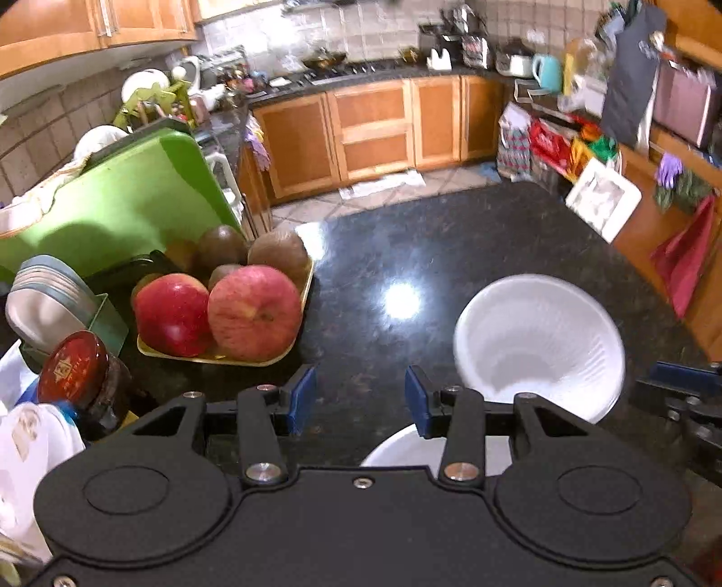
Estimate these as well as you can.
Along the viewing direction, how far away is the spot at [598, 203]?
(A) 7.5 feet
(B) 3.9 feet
B
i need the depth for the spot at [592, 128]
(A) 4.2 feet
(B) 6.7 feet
A
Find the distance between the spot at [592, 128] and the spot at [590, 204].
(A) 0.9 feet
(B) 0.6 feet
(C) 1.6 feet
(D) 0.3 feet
C
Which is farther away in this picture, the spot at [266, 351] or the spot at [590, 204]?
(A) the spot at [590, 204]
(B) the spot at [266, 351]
A
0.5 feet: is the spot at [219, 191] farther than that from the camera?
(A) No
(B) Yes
B
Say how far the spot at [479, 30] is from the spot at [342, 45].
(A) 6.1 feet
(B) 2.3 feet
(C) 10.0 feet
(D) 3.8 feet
D
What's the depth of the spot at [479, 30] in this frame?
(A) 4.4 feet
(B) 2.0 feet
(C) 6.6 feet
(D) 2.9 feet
C
